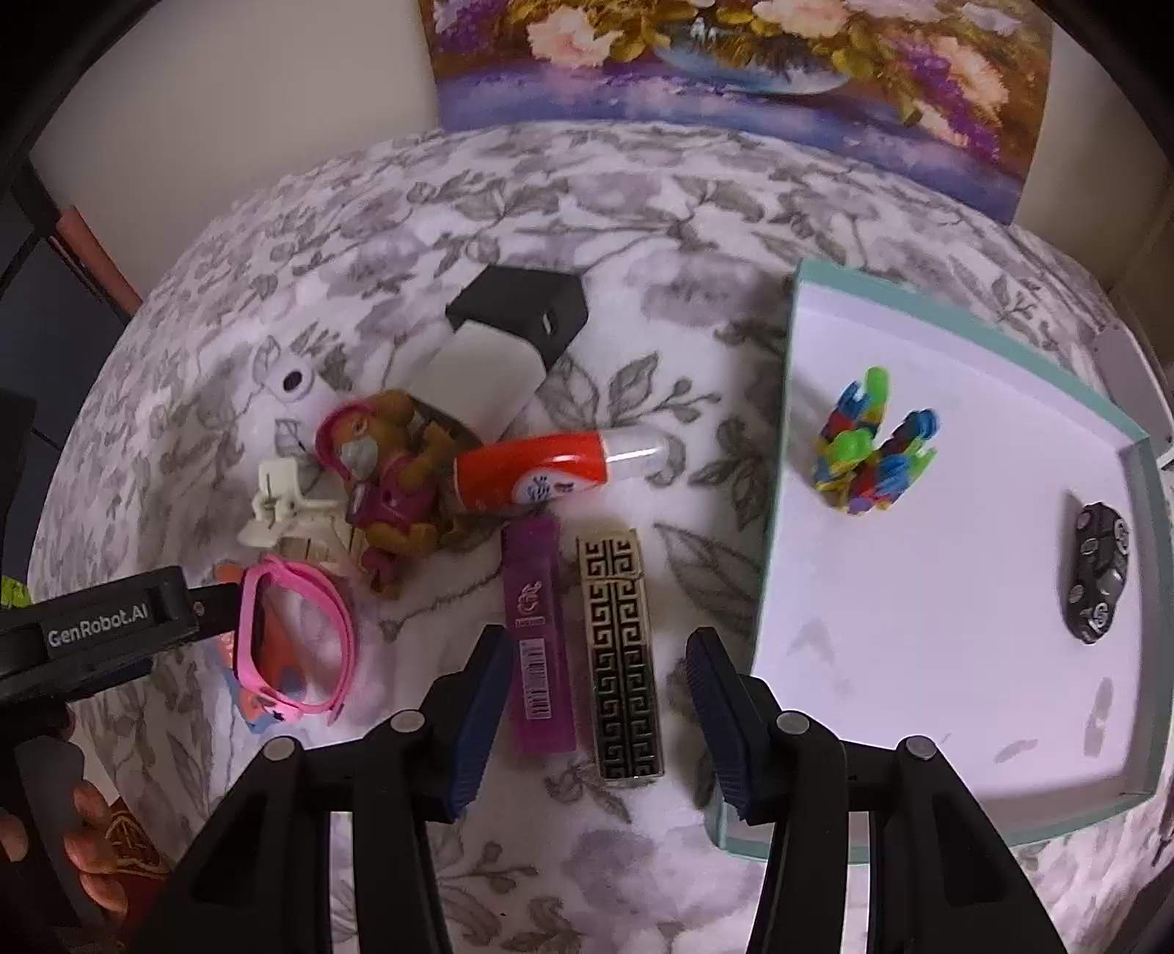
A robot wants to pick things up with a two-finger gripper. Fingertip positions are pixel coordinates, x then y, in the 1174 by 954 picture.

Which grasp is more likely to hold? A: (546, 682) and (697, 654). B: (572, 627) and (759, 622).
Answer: A

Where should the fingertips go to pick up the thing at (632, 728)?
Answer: [[558, 660], [685, 647]]

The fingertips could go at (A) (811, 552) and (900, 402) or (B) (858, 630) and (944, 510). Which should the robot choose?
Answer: A

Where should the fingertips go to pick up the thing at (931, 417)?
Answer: [[799, 409], [914, 522]]

